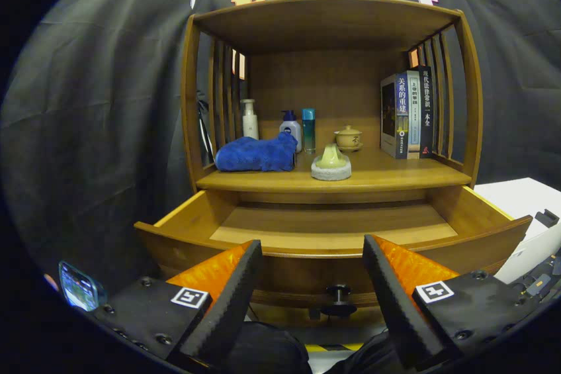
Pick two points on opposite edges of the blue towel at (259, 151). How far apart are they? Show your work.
Physical span ≈ 16.3 cm
Opposite edges: (218, 151), (295, 151)
Span in pixels = 295 − 218 = 77 px
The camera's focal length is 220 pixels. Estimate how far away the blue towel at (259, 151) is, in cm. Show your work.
Depth = focal length × physical span / span in pixels = 220 × 16.3 / 77 = 46.6 cm
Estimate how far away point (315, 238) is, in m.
0.384
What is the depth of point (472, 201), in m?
0.302
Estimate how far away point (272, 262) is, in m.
0.190
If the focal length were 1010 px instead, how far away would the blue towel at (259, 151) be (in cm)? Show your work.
Depth = focal length × physical span / span in pixels = 1010 × 16.3 / 77 = 213.8 cm
